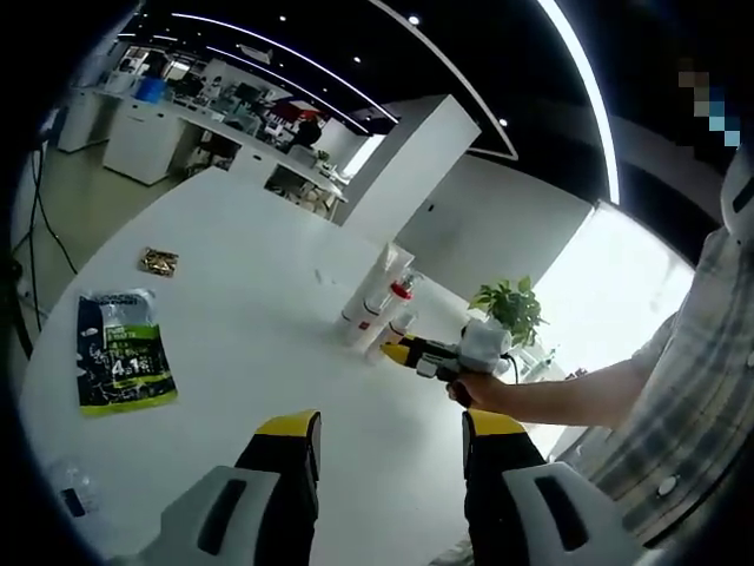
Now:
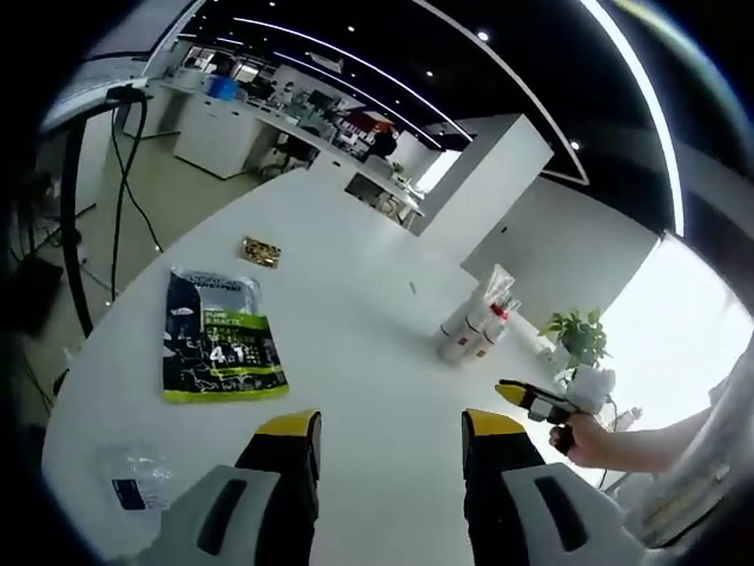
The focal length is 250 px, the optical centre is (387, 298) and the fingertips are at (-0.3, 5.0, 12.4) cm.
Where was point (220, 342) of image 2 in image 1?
[120, 356]
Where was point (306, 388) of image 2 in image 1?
[200, 390]
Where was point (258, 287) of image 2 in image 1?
[153, 297]
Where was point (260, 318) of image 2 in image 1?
[153, 328]
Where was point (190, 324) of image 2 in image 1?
[96, 343]
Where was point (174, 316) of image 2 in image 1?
[83, 337]
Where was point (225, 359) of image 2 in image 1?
[124, 371]
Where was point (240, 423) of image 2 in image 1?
[140, 430]
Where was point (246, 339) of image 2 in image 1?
[141, 349]
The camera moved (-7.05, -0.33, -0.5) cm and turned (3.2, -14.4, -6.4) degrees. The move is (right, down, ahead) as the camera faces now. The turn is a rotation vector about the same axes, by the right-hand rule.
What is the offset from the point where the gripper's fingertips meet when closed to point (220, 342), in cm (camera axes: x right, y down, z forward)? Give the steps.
Match in image 1: (120, 356)
Lens distortion: too large to triangulate
Depth by eye ≈ 19.0 cm
Right of the camera ≈ -15.4 cm
Down from the camera ≈ 4.0 cm
Offset = (right, down, depth) - fingertips = (-15.4, 4.0, 19.0) - (-0.3, 5.0, 12.4) = (-15.1, -1.0, 6.6) cm
Between the fingers? no
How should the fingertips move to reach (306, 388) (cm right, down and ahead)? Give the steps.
Match in image 1: (200, 390)
Lens distortion: too large to triangulate
Depth by eye ≈ 22.4 cm
Right of the camera ≈ -7.9 cm
Down from the camera ≈ 8.8 cm
Offset = (right, down, depth) - fingertips = (-7.9, 8.8, 22.4) - (-0.3, 5.0, 12.4) = (-7.6, 3.8, 10.0) cm
Between the fingers? no
